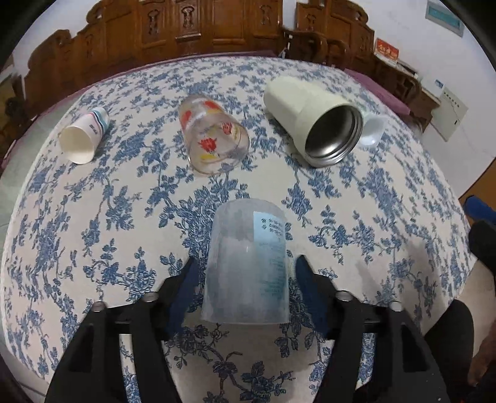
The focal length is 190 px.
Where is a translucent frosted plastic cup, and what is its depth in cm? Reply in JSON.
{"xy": [246, 263], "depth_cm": 10.3}
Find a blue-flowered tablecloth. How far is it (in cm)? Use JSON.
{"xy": [93, 223], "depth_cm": 16.3}
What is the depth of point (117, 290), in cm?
13.3
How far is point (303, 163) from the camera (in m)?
0.227
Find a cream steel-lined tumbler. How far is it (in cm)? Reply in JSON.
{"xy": [313, 119], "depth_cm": 16.3}
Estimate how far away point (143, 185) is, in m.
0.194
